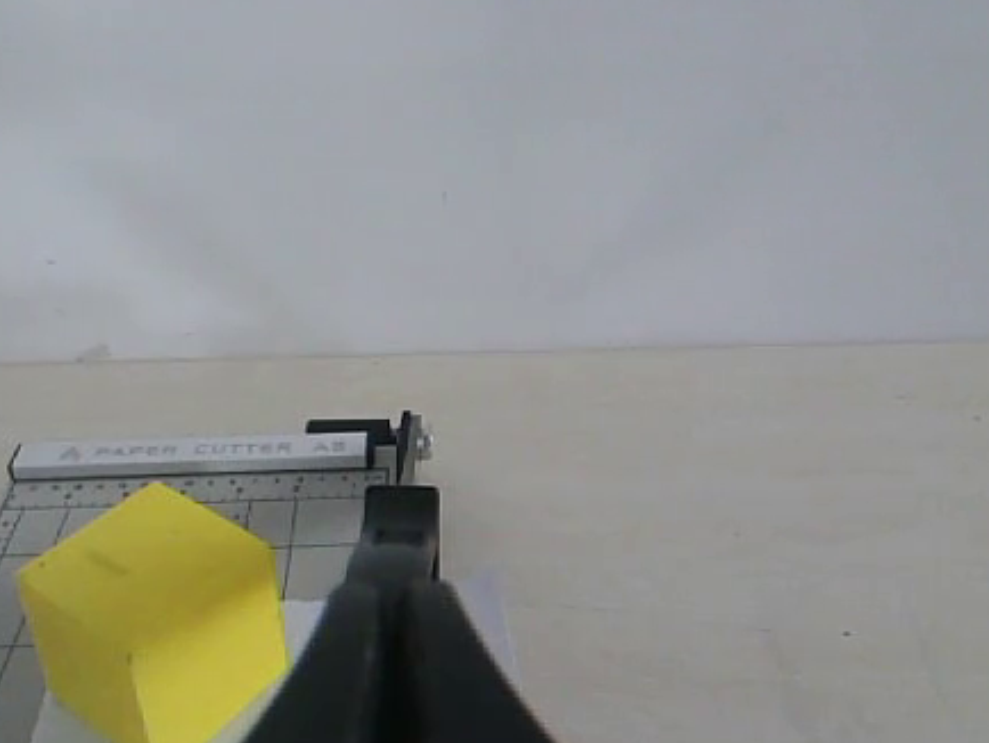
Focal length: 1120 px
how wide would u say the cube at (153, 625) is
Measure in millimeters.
90
